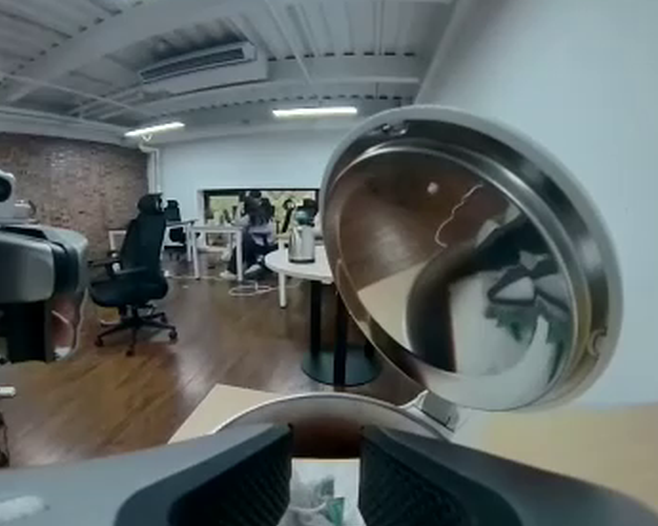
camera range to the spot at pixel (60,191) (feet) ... 12.2
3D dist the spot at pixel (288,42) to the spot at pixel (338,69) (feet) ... 2.4
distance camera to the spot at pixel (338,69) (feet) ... 10.7
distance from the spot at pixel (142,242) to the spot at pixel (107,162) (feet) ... 13.6
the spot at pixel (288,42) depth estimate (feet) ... 9.0
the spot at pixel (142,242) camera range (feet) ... 6.6
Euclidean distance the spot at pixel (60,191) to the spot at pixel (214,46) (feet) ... 11.5
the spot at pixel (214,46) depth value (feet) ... 9.2
